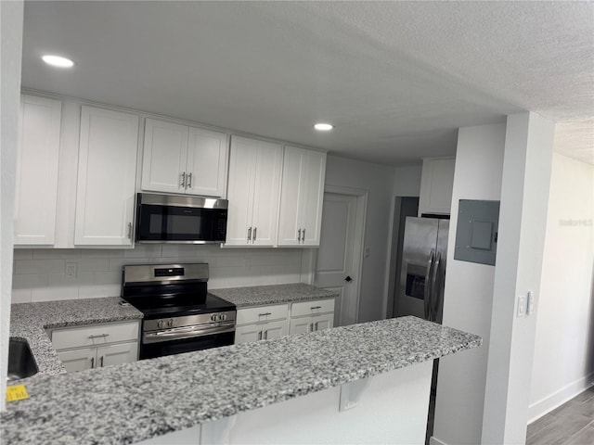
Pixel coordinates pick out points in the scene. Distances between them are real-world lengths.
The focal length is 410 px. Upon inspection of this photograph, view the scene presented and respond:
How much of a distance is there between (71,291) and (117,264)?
376mm

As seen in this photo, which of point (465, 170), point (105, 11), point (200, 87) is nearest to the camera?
point (105, 11)

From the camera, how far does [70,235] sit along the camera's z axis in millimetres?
2869

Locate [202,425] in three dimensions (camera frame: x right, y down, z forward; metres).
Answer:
(-0.26, 0.56, 1.12)

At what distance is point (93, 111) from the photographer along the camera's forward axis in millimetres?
2883

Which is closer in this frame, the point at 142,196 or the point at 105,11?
the point at 105,11

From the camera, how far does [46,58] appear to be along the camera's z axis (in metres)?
2.03

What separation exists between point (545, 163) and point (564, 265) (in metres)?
1.86

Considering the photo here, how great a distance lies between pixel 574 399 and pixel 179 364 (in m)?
4.63

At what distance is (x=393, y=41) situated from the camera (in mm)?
1569

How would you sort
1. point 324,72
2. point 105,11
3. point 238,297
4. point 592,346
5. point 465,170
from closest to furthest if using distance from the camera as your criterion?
1. point 105,11
2. point 324,72
3. point 465,170
4. point 238,297
5. point 592,346

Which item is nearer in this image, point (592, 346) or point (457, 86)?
point (457, 86)

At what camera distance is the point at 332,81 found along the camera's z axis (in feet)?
6.89

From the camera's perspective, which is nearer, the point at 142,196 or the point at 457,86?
the point at 457,86

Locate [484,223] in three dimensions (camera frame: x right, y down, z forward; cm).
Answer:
(124, 1, 273)

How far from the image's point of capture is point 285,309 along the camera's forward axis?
380 centimetres

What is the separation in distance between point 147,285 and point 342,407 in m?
2.41

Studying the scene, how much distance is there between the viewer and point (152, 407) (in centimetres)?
93

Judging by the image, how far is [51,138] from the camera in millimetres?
2734

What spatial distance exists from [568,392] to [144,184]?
4.56m

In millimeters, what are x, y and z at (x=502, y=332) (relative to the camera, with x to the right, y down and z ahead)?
(1251, 669, 2500)

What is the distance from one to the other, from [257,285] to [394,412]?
2.68 metres

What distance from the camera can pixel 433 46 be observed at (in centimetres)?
160
